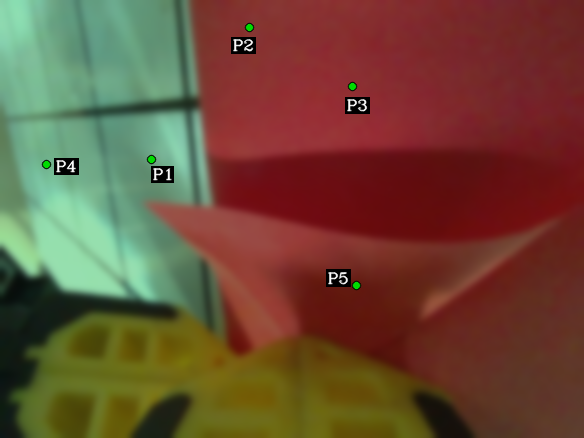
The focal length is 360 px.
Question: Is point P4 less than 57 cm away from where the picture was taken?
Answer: Yes

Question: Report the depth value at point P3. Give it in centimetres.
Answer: Roughly 6.7 cm.

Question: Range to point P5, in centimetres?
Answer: Looks like 7.4 cm.

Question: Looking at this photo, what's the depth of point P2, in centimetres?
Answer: Approximately 8.3 cm.

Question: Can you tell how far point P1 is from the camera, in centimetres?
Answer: About 14.6 cm from the camera.

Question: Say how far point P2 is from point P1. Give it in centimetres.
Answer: Just about 8.1 cm.

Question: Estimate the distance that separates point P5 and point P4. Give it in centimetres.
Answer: Around 35.2 cm.

